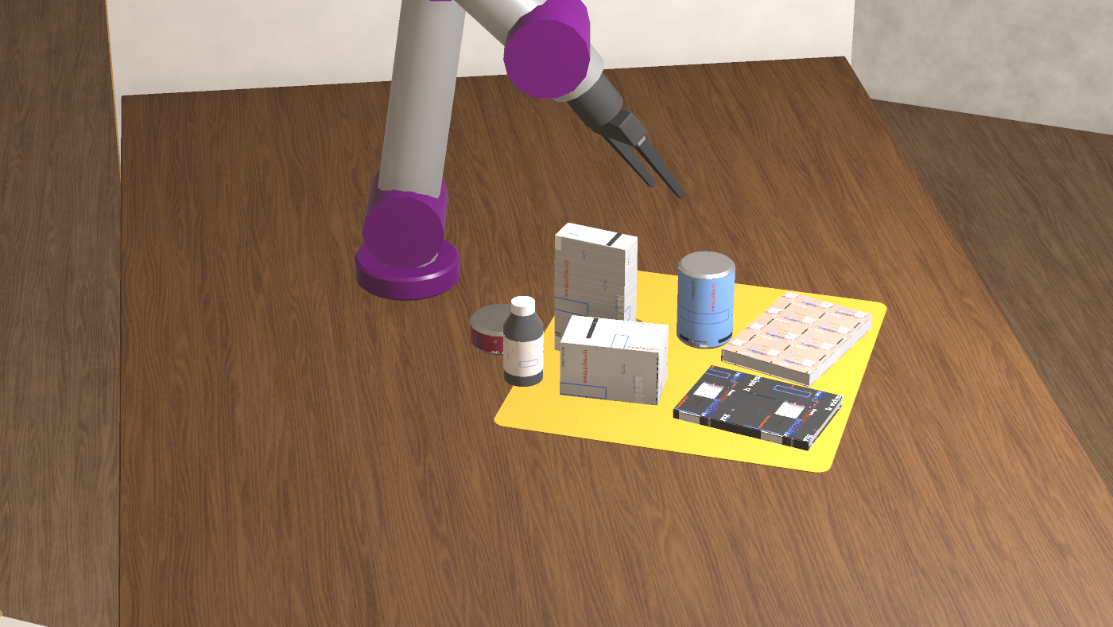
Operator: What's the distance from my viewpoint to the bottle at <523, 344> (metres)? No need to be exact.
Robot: 3.3 meters
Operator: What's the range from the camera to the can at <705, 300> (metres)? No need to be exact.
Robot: 3.4 meters
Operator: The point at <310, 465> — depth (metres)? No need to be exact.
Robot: 3.2 meters
